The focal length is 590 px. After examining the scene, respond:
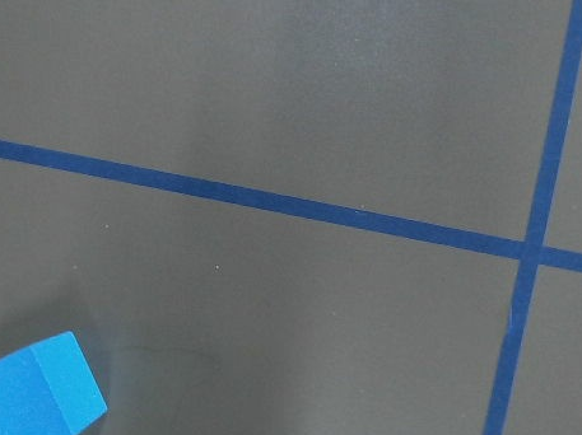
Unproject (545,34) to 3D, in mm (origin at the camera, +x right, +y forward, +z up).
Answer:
(146, 343, 105)

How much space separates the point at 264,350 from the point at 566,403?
0.575ft

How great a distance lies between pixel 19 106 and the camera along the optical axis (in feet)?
1.097

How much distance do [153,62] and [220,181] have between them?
7.8 cm

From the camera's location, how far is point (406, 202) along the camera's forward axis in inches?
13.33

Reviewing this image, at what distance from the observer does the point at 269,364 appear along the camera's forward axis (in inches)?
13.15

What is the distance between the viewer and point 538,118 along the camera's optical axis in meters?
0.342

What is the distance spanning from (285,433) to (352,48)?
0.224m

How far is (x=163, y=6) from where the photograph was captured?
338 mm

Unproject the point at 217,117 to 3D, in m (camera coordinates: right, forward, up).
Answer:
(-0.042, 0.337, 0.057)

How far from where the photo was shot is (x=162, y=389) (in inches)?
13.06

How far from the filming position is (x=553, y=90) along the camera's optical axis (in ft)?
1.124

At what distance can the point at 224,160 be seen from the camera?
13.25 inches

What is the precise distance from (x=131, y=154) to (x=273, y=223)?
0.090 metres

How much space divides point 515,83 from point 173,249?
21.7 cm

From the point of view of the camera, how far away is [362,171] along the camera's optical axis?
1.110 ft

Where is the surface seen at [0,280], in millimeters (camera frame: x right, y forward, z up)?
(-166, 331, -36)

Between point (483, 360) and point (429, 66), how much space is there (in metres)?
0.171
